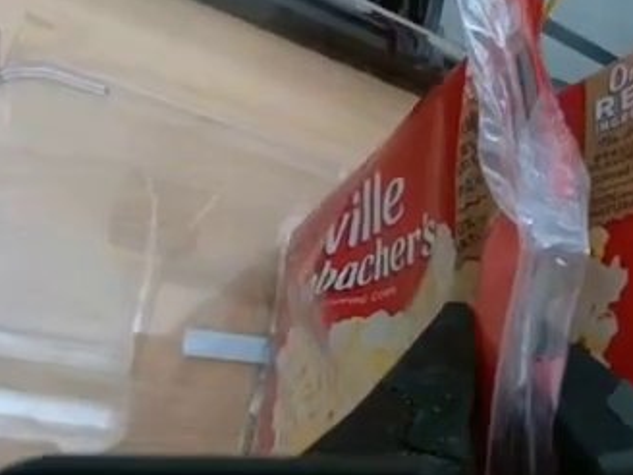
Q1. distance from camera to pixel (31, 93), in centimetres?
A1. 22.6

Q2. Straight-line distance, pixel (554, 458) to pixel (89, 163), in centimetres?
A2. 19.6

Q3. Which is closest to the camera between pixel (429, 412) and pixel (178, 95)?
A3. pixel (429, 412)

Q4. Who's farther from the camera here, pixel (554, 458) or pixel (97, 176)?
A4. pixel (97, 176)

